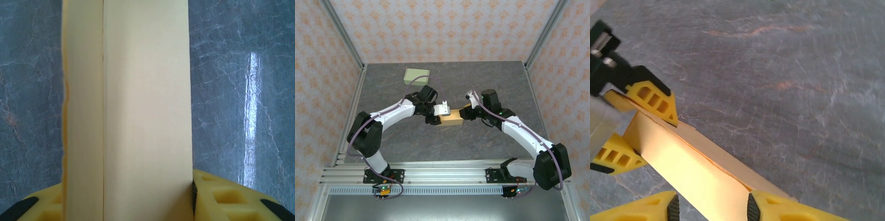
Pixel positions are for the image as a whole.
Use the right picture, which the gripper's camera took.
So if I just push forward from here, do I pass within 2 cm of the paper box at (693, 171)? no
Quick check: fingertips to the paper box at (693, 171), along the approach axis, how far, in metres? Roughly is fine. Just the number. 0.06
